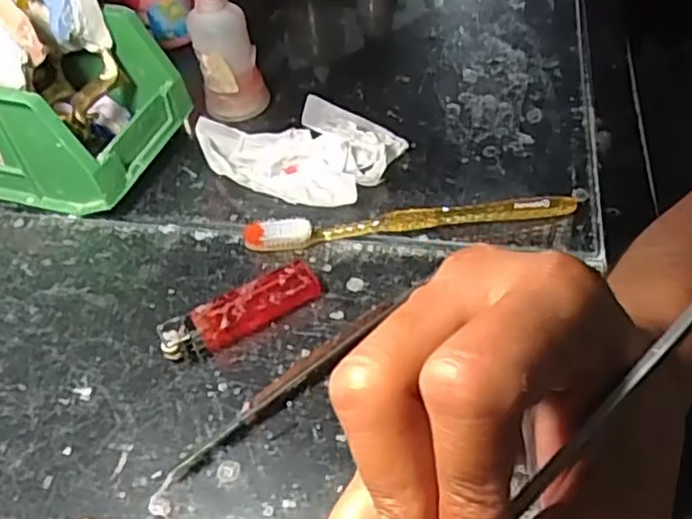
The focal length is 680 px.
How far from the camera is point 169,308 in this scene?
0.374 metres

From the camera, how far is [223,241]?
0.405m

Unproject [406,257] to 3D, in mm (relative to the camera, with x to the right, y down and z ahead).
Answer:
(35, -2, 385)

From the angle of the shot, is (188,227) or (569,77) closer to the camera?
(188,227)

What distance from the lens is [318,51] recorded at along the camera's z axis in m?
0.760

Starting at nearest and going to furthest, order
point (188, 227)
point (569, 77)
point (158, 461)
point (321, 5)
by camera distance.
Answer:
point (158, 461), point (188, 227), point (569, 77), point (321, 5)

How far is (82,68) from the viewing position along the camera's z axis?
17.96 inches

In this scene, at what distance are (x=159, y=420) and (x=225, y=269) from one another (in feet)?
0.303

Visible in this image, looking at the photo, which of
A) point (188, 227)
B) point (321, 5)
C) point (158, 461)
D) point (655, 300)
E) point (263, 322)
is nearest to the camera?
point (655, 300)

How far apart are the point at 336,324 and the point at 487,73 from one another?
0.242 metres

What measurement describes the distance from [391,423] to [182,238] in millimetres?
279

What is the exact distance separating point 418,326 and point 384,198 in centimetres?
25.7

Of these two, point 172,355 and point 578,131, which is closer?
point 172,355

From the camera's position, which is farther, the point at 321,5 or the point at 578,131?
the point at 321,5

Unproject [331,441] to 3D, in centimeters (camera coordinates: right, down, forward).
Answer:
(-0.6, 8.1, 31.5)

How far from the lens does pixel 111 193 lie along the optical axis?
404mm

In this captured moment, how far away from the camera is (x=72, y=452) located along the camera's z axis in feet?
1.070

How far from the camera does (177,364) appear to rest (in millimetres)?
351

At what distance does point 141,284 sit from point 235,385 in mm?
88

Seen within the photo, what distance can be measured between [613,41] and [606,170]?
0.923m

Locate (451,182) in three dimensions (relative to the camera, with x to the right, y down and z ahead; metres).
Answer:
(0.066, -0.048, 0.417)

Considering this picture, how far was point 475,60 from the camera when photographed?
500 mm

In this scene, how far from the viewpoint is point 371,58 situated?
76.2 cm
